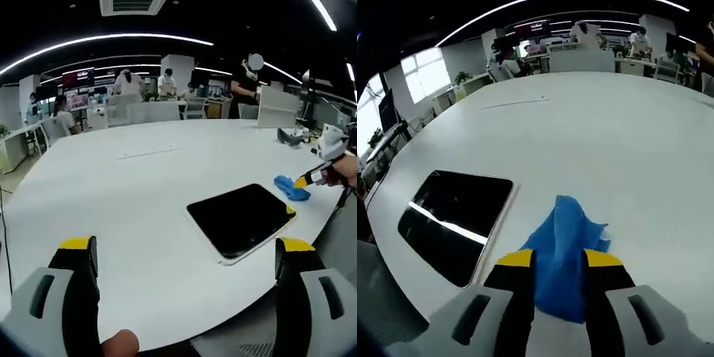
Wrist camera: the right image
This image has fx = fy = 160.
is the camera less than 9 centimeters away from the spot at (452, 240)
No.
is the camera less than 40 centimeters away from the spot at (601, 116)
Yes.
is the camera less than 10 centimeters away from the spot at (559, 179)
No.
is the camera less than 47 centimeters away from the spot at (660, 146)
Yes.
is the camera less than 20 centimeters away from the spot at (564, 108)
No.
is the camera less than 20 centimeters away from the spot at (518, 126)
No.
